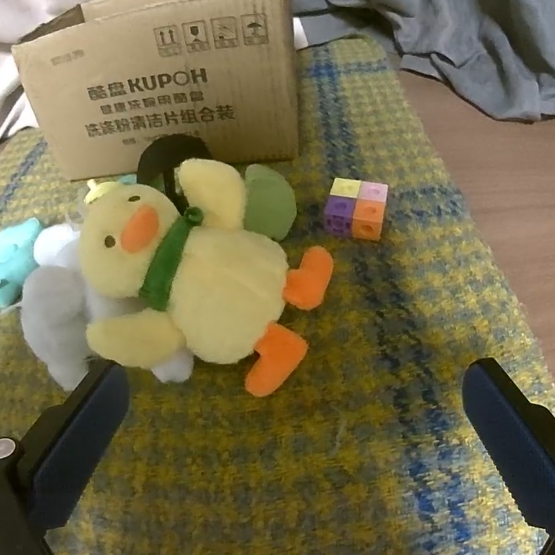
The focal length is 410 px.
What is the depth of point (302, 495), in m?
0.164
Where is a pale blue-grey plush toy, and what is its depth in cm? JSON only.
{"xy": [2, 270], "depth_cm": 24.7}
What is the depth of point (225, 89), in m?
0.286
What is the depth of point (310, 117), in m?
0.387
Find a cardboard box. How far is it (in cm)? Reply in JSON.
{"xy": [196, 54], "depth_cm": 26.3}
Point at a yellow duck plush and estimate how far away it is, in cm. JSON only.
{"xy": [214, 285], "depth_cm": 17.6}
